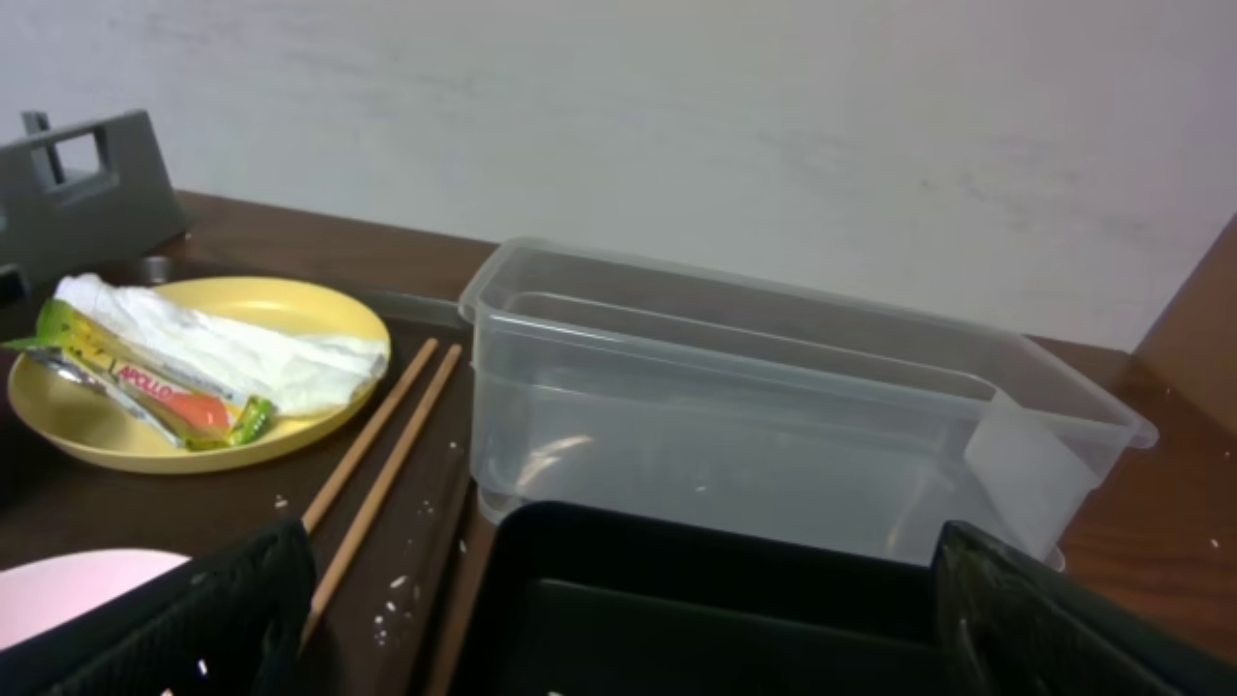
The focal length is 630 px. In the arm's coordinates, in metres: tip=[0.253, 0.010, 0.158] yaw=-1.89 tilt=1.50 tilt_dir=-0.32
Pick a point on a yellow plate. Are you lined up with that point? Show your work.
Yellow plate: pixel (70, 414)
Where the gripper would land if lowered straight down: below the picture
Error right in the picture: about -0.266 m
Error up in the picture: about 0.194 m
Picture right, in the arm's axes = (cos(yaw), sin(yaw)) = (cos(-1.89), sin(-1.89)) = (-0.314, -0.949)
Picture up, in the arm's axes = (-sin(yaw), cos(yaw)) = (0.949, -0.314)
Move = error right * picture right + error up * picture up = -0.266 * (-0.314, -0.949) + 0.194 * (0.949, -0.314) = (0.268, 0.192) m
New position = tip + move = (0.253, 0.010) + (0.268, 0.192) = (0.521, 0.202) m
Distance to move = sqrt(0.268^2 + 0.192^2) = 0.330 m
Lined up (within 0.02 m)? 0.330 >= 0.02, so no
